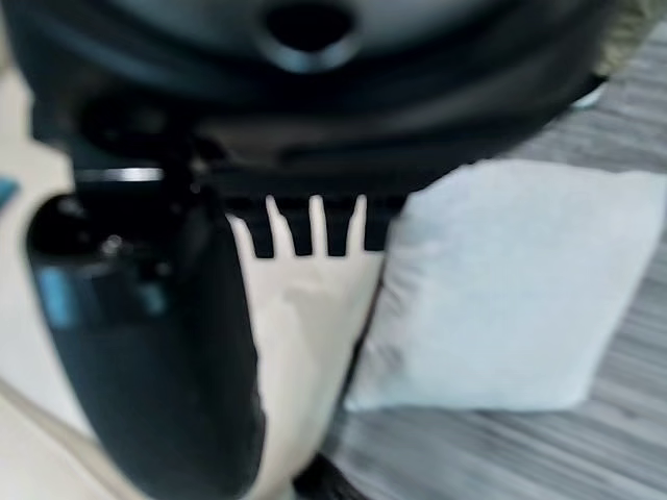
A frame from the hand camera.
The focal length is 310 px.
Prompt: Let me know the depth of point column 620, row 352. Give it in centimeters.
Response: Roughly 49.7 cm.

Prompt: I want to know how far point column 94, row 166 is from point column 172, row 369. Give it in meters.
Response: Roughly 0.049 m.

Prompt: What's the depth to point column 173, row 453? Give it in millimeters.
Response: Roughly 92 mm.

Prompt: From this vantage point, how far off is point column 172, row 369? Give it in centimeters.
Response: Roughly 7.8 cm.

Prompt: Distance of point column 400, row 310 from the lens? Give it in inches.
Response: Roughly 16.0 in.

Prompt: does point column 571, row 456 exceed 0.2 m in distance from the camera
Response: Yes.

